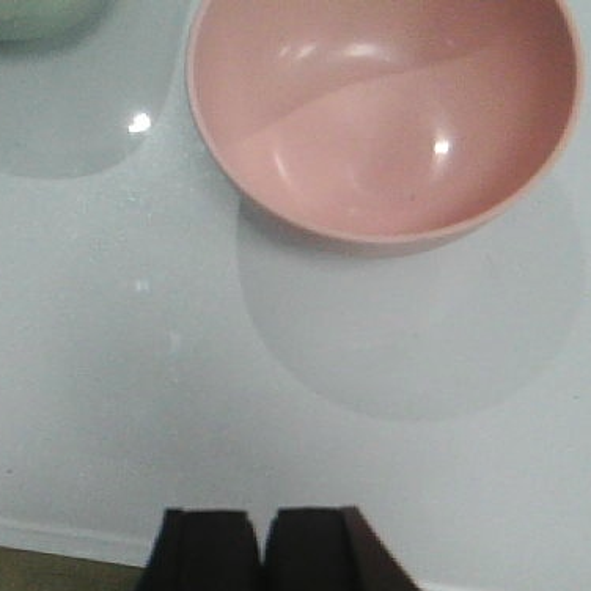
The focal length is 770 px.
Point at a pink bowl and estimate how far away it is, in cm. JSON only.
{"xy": [373, 118], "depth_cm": 31.3}
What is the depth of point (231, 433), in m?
0.293
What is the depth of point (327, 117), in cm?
31.5
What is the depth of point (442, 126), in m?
0.305
